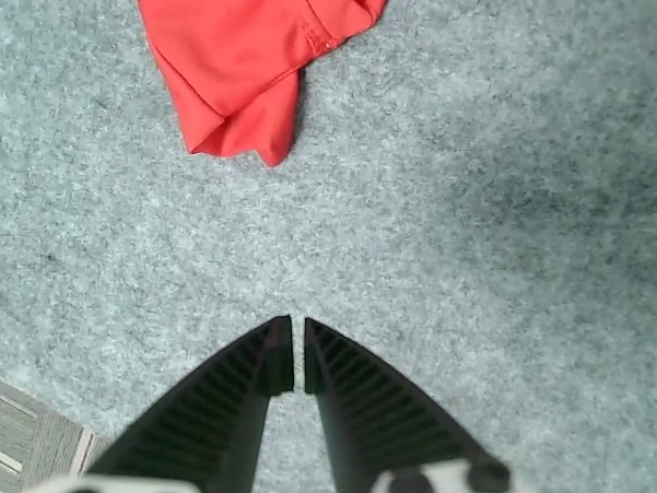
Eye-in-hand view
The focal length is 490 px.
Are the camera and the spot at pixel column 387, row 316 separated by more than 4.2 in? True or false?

true

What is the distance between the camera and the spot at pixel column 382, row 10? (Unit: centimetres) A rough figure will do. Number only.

20

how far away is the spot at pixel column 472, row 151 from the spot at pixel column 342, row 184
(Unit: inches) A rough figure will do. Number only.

2

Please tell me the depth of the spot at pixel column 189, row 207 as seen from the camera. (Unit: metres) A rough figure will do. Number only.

0.23

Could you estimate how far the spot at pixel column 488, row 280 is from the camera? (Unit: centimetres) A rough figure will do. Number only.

20

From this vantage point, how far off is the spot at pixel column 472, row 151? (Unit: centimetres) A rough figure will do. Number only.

20

